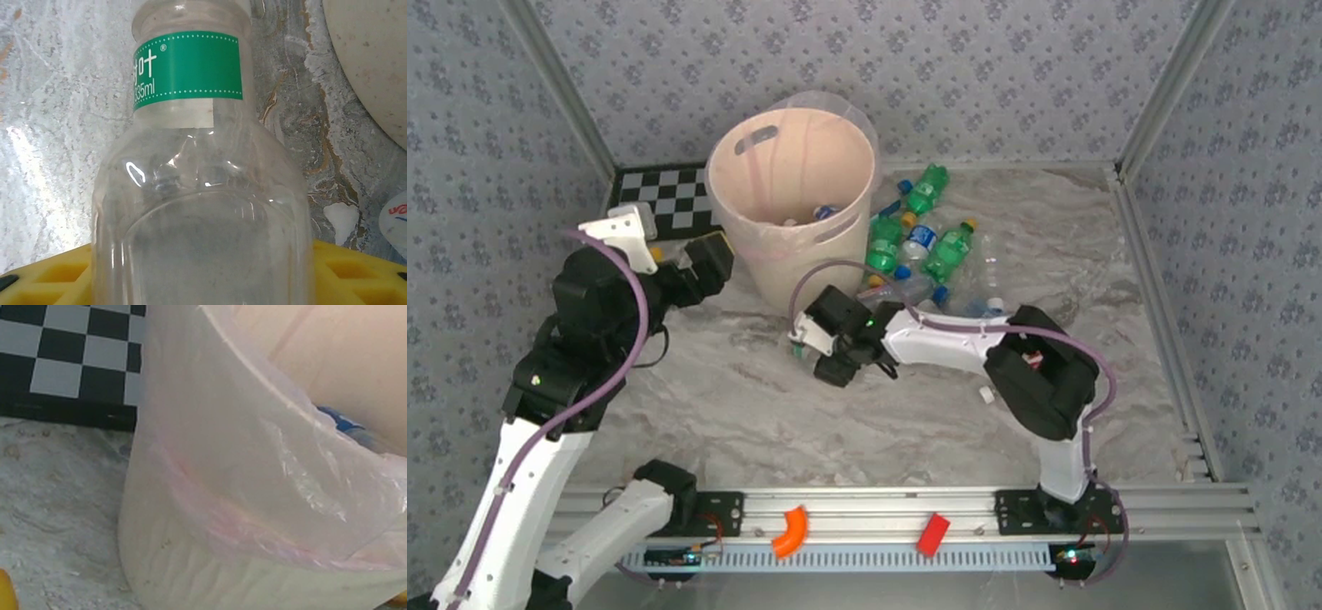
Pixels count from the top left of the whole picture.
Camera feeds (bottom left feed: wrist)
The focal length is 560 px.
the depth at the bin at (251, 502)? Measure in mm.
I'd say 244 mm.

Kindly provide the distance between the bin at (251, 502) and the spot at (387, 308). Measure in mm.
It comes to 262 mm.

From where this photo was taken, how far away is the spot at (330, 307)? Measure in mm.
The depth is 445 mm.

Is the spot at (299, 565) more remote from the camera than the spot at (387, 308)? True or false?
false

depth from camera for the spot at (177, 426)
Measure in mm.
That's 265 mm.

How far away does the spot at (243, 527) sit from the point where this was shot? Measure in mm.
Approximately 269 mm.

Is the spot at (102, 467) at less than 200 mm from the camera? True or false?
false

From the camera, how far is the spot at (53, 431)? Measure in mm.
The spot at (53, 431) sits about 534 mm away.

